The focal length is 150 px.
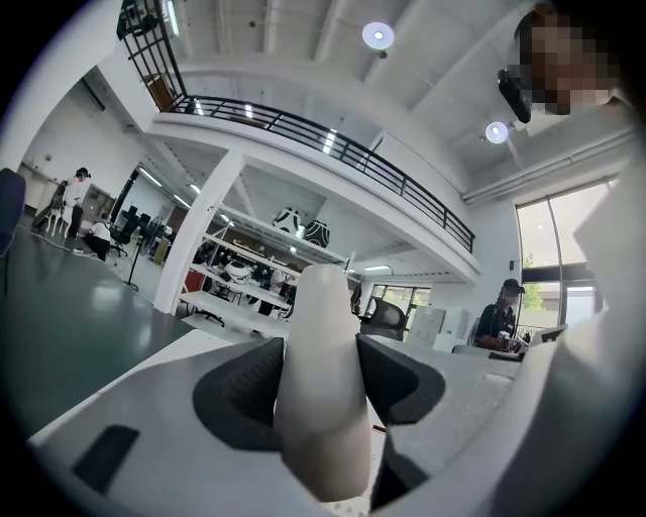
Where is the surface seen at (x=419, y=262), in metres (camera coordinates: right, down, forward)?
(2.433, 0.057, 3.403)

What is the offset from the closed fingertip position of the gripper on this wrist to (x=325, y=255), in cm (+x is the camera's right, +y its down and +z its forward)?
(5.5, -10.9, 213.9)

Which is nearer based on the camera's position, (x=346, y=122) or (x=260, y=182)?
(x=260, y=182)

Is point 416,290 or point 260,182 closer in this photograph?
point 260,182

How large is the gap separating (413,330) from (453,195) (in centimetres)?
365.4

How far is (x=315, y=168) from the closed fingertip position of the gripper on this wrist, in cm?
221.3

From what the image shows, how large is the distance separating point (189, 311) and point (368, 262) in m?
4.297

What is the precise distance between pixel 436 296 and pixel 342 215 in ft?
10.573

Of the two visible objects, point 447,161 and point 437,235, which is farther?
point 447,161

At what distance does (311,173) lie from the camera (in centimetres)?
187.7

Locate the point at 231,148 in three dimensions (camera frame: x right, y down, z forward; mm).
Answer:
(-1245, -1545, 1664)

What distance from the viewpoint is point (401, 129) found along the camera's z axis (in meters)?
2.678

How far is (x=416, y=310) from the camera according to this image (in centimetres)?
350.6

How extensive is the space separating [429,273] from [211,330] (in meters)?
5.112

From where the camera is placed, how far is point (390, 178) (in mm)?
2506

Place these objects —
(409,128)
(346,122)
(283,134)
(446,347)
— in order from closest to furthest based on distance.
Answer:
(283,134) < (446,347) < (409,128) < (346,122)

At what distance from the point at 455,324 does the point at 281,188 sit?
4.505 m

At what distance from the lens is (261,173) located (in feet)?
8.095

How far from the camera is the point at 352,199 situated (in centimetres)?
197.6

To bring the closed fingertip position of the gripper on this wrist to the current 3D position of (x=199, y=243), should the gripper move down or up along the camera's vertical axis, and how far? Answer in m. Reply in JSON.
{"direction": "up", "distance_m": 0.255}

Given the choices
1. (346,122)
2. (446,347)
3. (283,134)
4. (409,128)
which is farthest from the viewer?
(346,122)

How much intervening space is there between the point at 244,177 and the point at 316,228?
2112mm

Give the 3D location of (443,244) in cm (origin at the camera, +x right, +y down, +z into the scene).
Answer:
(220.0, -26.9, 230.8)

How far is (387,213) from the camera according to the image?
207.7 centimetres

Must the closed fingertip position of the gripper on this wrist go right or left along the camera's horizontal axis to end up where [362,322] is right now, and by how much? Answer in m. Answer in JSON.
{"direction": "right", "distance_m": 0.233}

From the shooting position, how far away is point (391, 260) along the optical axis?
3959mm

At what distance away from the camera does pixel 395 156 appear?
2.776 meters
